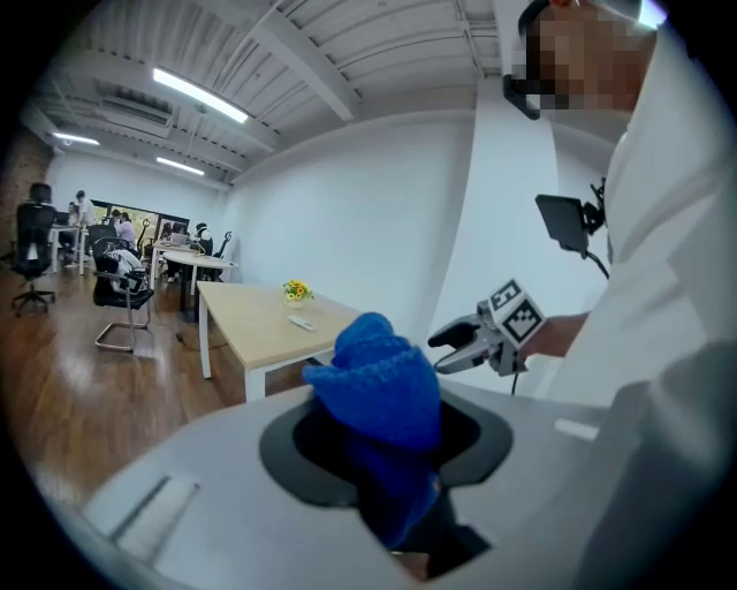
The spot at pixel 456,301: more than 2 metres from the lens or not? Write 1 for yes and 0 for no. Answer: 0
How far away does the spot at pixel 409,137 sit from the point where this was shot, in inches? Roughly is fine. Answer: 47 inches.
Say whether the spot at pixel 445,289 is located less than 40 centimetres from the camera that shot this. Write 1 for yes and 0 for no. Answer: 0
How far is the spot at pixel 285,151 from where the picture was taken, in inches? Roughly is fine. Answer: 80 inches.
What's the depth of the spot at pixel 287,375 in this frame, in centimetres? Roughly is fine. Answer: 137 centimetres.
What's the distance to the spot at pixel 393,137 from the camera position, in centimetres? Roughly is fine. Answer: 126 centimetres.
